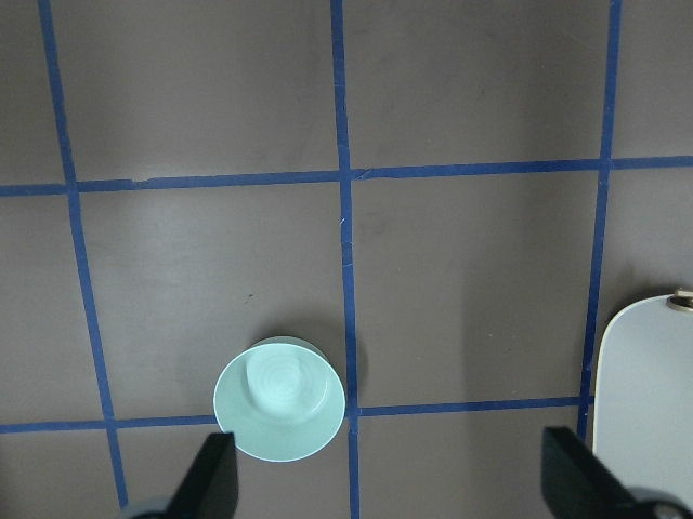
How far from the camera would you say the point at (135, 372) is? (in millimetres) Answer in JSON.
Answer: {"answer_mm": 492}
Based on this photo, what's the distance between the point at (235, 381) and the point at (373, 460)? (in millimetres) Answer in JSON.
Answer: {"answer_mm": 168}
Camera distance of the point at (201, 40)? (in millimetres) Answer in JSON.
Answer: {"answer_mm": 421}
